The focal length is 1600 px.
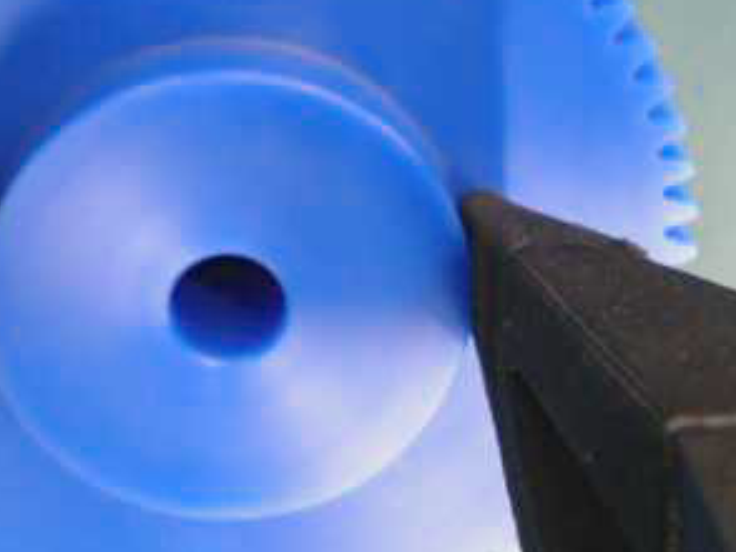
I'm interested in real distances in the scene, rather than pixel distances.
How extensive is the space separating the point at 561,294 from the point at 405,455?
0.173ft

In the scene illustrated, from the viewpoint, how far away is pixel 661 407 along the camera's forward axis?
4.24 inches

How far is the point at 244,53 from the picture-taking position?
162 millimetres

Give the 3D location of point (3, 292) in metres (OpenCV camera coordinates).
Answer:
(-0.037, 0.002, 0.161)

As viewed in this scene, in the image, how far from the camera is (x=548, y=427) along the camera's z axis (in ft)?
0.47

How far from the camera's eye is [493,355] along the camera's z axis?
0.16m

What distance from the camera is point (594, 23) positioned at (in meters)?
0.17

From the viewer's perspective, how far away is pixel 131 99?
155 millimetres

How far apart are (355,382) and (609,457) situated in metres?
0.05

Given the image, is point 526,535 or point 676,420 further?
point 526,535

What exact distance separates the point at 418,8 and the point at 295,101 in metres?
0.02

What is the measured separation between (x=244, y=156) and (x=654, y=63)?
4.7cm

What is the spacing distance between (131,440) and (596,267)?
58 mm

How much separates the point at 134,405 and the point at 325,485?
2.2 cm

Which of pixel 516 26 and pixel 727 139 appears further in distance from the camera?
pixel 727 139

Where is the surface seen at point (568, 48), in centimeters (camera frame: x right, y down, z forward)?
(2.1, -2.4, 17.0)

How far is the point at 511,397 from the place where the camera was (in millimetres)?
152

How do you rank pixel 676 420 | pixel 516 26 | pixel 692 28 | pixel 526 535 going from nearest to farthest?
pixel 676 420 → pixel 526 535 → pixel 516 26 → pixel 692 28

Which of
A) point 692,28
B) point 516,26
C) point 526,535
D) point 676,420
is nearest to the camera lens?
point 676,420

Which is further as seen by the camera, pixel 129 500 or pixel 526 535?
pixel 129 500

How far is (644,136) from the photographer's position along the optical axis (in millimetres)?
174

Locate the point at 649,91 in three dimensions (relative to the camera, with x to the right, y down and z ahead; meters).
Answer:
(0.030, -0.020, 0.173)

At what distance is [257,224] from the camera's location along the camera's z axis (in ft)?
0.53
